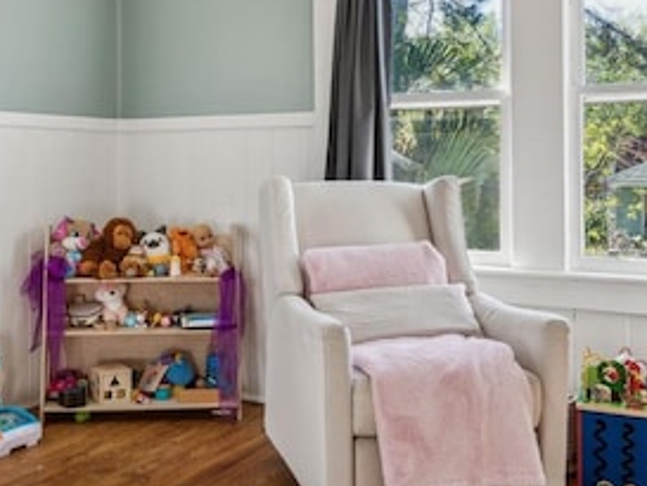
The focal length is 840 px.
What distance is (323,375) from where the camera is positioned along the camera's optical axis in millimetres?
2438

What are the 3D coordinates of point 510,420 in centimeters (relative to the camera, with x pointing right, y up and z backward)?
(51, -49, -248)

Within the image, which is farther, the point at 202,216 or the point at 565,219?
the point at 202,216

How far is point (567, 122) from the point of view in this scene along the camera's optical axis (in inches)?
131

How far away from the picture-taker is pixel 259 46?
383 centimetres

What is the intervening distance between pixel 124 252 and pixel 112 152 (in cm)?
65

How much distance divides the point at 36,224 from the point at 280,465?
154 cm

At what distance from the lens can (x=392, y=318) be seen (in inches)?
111

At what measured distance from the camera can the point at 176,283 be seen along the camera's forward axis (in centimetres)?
383

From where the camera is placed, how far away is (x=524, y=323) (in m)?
2.69

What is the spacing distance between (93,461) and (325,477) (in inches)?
42.9

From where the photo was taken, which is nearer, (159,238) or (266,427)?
(266,427)

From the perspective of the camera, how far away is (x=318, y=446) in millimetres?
2486

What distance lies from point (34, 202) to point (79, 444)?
1.09 metres

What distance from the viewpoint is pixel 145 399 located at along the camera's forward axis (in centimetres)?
367

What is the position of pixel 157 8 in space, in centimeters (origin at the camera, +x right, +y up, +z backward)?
(-83, 118, -406)

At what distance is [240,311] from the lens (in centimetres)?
378

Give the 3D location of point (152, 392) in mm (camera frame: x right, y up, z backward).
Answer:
(-765, -661, -3696)

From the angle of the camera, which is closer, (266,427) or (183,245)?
(266,427)

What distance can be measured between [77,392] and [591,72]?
2.47 metres

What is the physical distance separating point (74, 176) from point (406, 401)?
2159 millimetres
